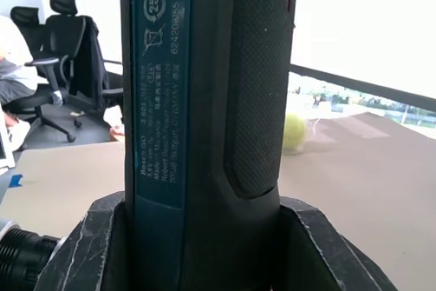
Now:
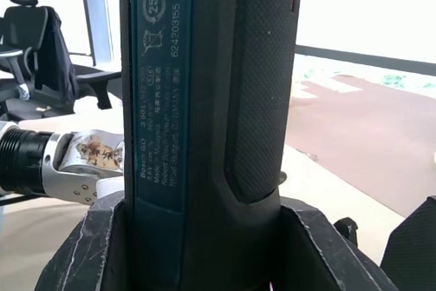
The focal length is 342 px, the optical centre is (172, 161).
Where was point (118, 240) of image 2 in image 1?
on the gripper
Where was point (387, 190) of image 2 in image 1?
hidden
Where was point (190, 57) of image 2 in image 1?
on the gripper
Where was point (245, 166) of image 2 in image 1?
on the gripper
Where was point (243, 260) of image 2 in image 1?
on the gripper
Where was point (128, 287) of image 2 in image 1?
on the gripper
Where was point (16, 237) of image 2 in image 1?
out of view
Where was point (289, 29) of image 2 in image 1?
on the gripper
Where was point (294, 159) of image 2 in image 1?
hidden
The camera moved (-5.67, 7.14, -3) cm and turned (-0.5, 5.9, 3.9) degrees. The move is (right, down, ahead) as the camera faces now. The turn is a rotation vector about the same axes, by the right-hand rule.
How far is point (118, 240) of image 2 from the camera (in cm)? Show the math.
Same point in image 1: it moves with the camera, so can't triangulate
Estimated depth: about 7.4 cm
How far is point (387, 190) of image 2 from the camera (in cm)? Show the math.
Same point in image 1: hidden, so can't triangulate
Estimated depth: about 38.5 cm
